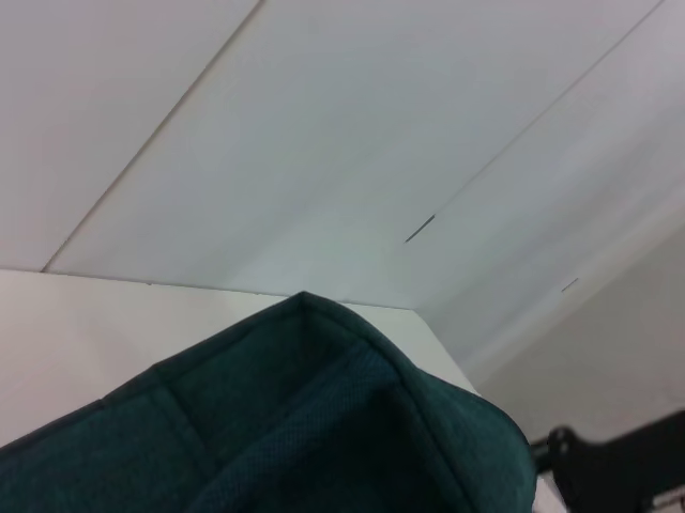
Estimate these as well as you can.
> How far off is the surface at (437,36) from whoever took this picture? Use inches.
17.9 in
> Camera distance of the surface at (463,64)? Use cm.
50.0 cm
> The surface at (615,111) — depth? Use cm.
74.3 cm
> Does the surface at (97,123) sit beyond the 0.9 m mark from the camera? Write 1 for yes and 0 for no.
0
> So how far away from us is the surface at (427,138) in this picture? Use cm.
55.8 cm
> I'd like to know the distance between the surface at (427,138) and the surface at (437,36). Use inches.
4.5 in
